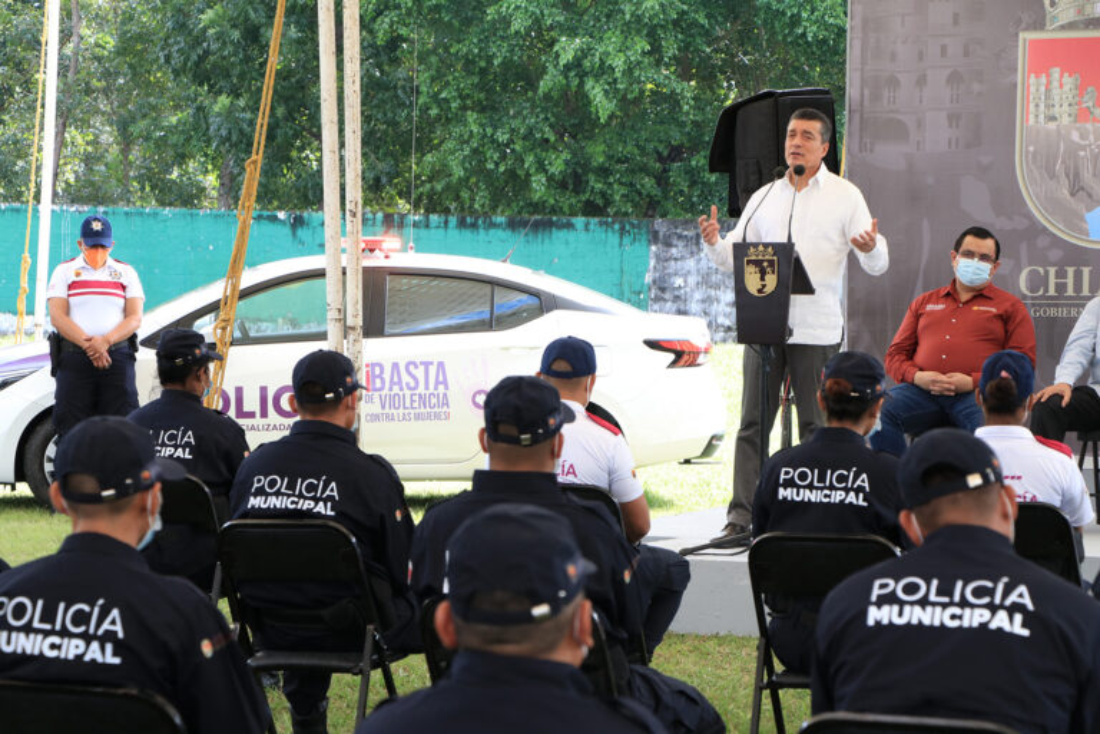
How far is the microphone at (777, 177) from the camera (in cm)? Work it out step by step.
Edges: (783, 166), (741, 241)
Physical span across the view: about 38.4 cm
Span in pixels = sqrt((783 - 741)^2 + (241 - 166)^2) = 86 px
Focal length: about 2460 px
Depth = focal length * physical span / span in pixels = 2460 * 38.4 / 86 = 1098.4 cm
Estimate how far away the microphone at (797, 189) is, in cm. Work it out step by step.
Edges: (795, 164), (793, 243)
Physical span across the view: about 33.6 cm
Span in pixels = sqrt((795 - 793)^2 + (243 - 164)^2) = 79 px
Depth = focal length * physical span / span in pixels = 2460 * 33.6 / 79 = 1046.3 cm
